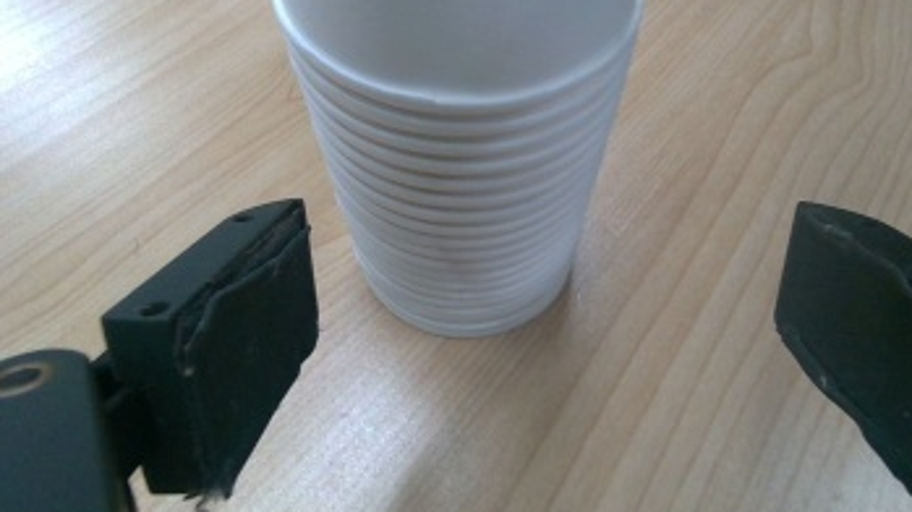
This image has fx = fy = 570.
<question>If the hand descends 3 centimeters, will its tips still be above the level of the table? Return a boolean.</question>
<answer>true</answer>
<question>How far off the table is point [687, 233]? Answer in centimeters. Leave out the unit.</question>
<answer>0.0</answer>
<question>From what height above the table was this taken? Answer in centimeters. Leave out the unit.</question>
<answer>16.5</answer>
